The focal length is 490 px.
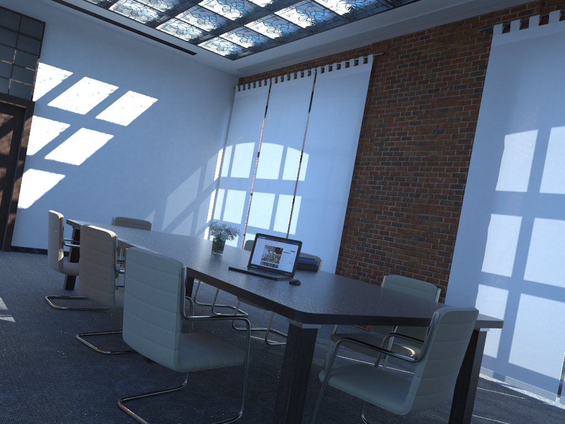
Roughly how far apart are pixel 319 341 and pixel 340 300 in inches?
104

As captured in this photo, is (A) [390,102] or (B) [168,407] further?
(A) [390,102]

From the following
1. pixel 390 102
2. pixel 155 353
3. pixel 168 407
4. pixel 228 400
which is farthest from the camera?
pixel 390 102

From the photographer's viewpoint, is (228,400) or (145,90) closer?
(228,400)

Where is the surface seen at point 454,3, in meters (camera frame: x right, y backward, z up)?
(1.95, -5.56, 2.59)

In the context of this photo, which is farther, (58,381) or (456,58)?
(456,58)

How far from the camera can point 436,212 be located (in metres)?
5.83

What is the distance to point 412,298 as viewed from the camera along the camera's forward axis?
3684 mm

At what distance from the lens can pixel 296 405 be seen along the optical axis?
2347 mm

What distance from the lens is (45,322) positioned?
4230 mm

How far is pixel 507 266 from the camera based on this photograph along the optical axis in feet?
16.3

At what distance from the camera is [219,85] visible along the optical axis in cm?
979

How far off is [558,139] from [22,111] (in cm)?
758

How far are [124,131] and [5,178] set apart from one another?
2.09 m

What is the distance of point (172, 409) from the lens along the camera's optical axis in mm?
2883

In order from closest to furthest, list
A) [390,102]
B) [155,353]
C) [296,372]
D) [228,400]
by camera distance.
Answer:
1. [296,372]
2. [155,353]
3. [228,400]
4. [390,102]

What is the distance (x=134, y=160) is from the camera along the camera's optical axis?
895 centimetres

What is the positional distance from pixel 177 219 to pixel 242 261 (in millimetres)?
5660

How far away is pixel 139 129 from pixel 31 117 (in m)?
1.79

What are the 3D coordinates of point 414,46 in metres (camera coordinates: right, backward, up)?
(1.74, -6.43, 2.44)

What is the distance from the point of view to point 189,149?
9558mm

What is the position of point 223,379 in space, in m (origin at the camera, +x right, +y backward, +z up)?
(-0.43, -3.57, -1.08)

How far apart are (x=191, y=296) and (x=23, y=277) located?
207 centimetres
